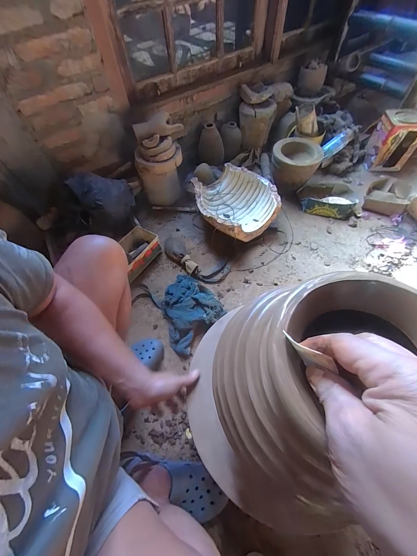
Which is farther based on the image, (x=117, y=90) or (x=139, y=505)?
(x=117, y=90)

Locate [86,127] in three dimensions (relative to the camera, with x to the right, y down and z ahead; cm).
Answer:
(-49.0, -60.3, 91.1)

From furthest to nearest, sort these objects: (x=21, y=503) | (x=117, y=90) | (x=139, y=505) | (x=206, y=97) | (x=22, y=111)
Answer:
(x=206, y=97) > (x=117, y=90) > (x=22, y=111) > (x=139, y=505) > (x=21, y=503)

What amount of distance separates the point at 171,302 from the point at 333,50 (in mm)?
1507

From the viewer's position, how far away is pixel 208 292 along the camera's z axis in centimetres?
89.9

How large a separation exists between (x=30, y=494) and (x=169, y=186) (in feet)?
3.503

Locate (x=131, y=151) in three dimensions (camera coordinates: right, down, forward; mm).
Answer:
(-359, -585, 1057)

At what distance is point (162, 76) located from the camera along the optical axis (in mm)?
992

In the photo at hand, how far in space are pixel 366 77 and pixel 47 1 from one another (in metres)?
1.389

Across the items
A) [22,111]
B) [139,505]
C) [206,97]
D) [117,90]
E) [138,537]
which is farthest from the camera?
[206,97]

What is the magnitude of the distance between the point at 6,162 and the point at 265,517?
1.228 metres

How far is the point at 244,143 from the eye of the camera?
131.4cm

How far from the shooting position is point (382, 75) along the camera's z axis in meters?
1.146

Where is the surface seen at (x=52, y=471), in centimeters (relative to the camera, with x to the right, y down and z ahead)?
(-15.3, 18.9, 22.2)

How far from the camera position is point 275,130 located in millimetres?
1285

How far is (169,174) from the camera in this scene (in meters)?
1.019

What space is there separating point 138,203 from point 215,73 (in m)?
0.694

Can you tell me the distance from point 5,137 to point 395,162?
5.458ft

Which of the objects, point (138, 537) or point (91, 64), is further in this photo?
point (91, 64)

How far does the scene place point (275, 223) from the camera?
1046 mm

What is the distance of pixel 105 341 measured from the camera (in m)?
0.412

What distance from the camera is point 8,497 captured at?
6.89 inches

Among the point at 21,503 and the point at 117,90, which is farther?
the point at 117,90
